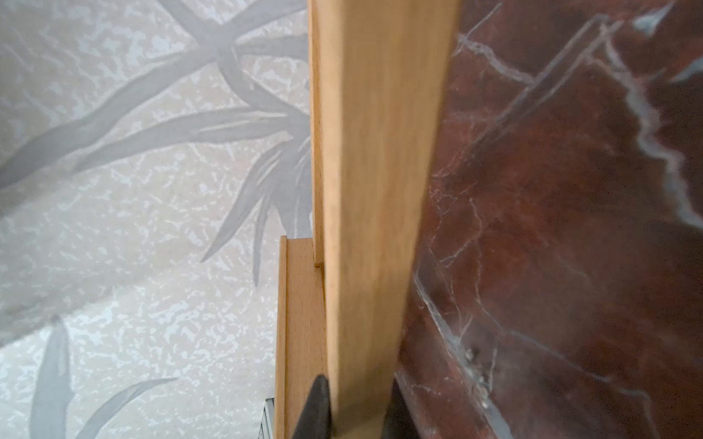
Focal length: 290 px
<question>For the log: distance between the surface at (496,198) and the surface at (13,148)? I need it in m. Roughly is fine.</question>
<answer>I'd say 0.39 m.</answer>
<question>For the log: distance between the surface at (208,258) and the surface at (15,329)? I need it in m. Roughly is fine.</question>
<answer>I'd say 0.19 m.</answer>
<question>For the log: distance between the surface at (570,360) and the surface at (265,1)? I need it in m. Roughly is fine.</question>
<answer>I'd say 0.36 m.</answer>
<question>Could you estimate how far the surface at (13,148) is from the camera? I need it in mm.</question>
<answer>It's about 256 mm away.</answer>
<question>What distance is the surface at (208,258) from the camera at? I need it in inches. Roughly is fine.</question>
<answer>Looks like 14 in.</answer>
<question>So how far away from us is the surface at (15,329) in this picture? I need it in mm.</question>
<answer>Around 294 mm.</answer>
